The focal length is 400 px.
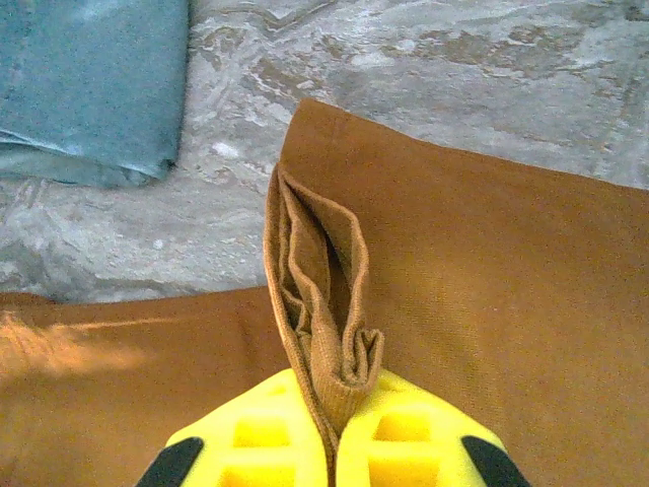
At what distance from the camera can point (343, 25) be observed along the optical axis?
0.359 metres

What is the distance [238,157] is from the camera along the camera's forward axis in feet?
1.226

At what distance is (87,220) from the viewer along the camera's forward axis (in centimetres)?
43.0

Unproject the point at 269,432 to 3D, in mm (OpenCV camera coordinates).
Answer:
(-10, 35, 73)

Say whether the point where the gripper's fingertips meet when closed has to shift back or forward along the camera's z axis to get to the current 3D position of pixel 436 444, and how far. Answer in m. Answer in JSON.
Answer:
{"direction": "back", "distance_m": 0.032}

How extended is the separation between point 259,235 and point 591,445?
0.273 meters

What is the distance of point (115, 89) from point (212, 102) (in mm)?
100

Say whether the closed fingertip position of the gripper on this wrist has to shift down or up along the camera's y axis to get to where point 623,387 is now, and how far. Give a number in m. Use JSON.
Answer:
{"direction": "down", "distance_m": 0.046}

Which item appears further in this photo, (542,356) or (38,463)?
(38,463)

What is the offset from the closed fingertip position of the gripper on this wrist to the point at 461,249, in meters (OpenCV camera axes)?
(0.085, -0.032, 0.156)

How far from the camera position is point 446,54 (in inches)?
12.58

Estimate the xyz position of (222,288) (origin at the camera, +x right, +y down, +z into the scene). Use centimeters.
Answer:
(-9.2, 4.0, 35.4)

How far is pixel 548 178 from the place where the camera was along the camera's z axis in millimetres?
261

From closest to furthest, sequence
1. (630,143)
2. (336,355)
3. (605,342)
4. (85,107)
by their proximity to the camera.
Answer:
(336,355) < (605,342) < (630,143) < (85,107)

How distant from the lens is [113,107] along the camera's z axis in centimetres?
39.0

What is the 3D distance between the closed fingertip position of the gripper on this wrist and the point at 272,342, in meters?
0.224

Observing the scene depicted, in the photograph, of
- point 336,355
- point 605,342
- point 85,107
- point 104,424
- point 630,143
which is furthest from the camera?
point 85,107

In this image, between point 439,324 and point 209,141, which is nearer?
point 439,324

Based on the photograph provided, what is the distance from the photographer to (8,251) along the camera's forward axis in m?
0.468

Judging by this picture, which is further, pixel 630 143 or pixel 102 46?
pixel 102 46

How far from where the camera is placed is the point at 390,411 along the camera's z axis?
0.072m

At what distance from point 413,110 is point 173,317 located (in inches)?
10.45

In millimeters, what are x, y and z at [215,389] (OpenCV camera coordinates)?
(-89, 117, 317)

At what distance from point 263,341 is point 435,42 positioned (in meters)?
0.281

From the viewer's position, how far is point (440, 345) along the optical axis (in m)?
0.237

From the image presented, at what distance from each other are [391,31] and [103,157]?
0.285 m

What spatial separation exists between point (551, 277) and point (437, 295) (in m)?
0.071
